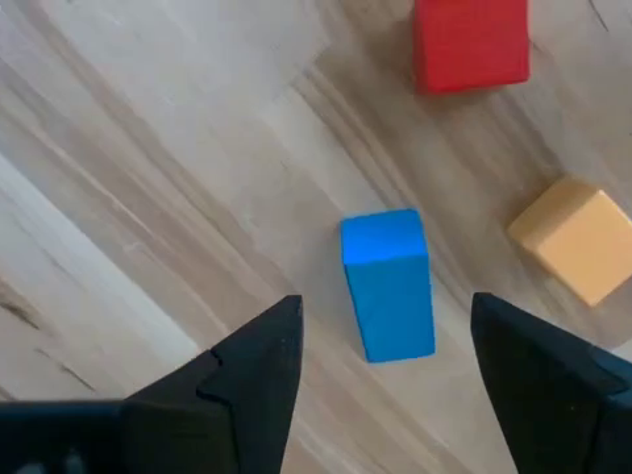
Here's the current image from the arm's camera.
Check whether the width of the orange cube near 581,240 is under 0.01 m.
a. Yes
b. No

b

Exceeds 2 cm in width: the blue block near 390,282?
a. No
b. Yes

b

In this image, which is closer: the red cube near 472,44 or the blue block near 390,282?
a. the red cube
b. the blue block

a

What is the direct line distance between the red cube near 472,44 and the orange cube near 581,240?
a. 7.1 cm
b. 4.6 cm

a

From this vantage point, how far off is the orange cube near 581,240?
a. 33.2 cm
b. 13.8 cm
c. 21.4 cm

b

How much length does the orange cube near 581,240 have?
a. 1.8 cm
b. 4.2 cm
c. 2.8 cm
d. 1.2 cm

b

